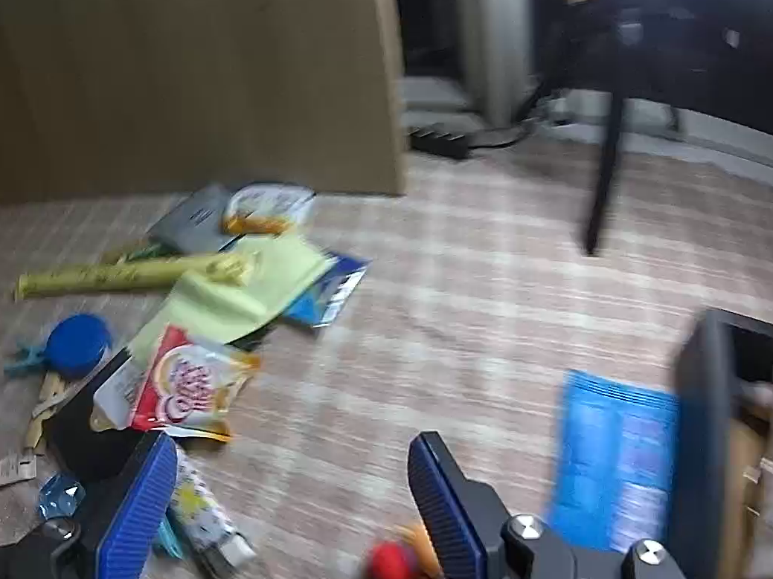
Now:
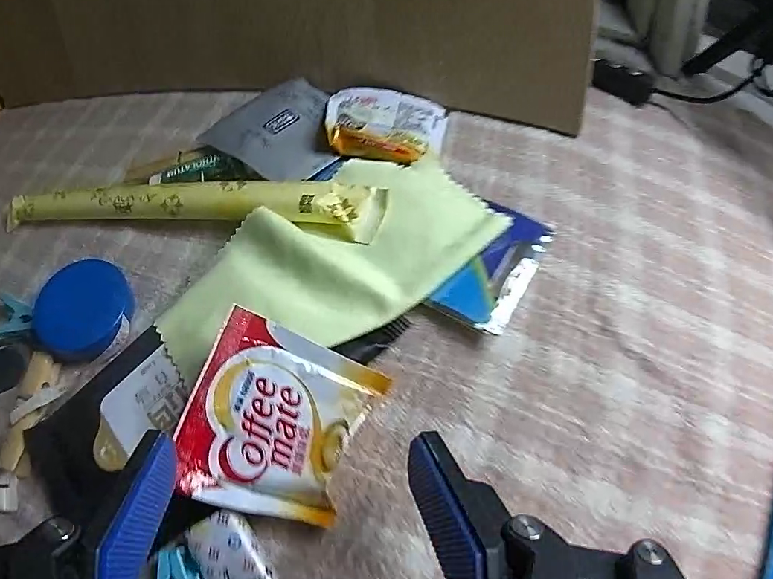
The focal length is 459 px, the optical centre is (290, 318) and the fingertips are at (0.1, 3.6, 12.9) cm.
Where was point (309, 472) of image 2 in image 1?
[213, 412]
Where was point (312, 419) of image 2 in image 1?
[216, 383]
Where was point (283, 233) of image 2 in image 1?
[200, 285]
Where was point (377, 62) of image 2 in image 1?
[265, 163]
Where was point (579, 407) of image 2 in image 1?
[382, 364]
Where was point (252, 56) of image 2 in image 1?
[183, 167]
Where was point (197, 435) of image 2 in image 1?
[150, 397]
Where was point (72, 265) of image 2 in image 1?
[68, 320]
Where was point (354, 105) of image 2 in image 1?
[247, 199]
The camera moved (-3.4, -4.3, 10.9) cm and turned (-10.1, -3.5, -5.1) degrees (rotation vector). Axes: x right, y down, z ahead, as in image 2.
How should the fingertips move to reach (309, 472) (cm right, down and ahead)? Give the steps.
Match in image 1: (213, 412)
Lens distortion: small
Corrected for the turn = (213, 412) rotated by (10.1, 3.5, 5.1) degrees = (239, 324)
Shift in y = 324 − 472 = -148 px
Pixels from centre = 324 − 318 = 6 px
Depth = (focal length × move down − pixels from centre × move ahead) / shift = (459 × (-4.3) − 6 × 10.9) / (-148) = (-1973.7 − 65.4) / (-148) = -2039.1 / (-148) = 13.8 cm
Right of the camera ≈ 0.6 cm
Down from the camera ≈ 4.8 cm
Offset = (right, down, depth) − fingertips = (0.6, 4.8, 13.8) − (0.1, 3.6, 12.9) = (0.5, 1.2, 0.9) cm
Is that point where the fingertips would close? maybe
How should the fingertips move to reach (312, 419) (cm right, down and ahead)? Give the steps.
Match in image 1: (216, 383)
Lens distortion: small
Corrected for the turn = (216, 383) rotated by (10.1, 3.5, 5.1) degrees = (243, 296)
Shift in y = 296 − 419 = -123 px
Pixels from centre = 296 − 318 = -22 px
Depth = (focal length × move down − pixels from centre × move ahead) / shift = (459 × (-4.3) − (-22) × 10.9) / (-123) = (-1973.7 − (-239.8)) / (-123) = -1733.9 / (-123) = 14.1 cm
Right of the camera = (x − centre x) × depth / focal length = (312 − 290) × 14.1 / 459 = 0.7 cm
Down from the camera = (y − centre y) × depth / focal length = (419 − 318) × 14.1 / 459 = 3.1 cm
Offset = (right, down, depth) − fingertips = (0.7, 3.1, 14.1) − (0.1, 3.6, 12.9) = (0.6, -0.5, 1.2) cm
Is that point where the fingertips would close? maybe
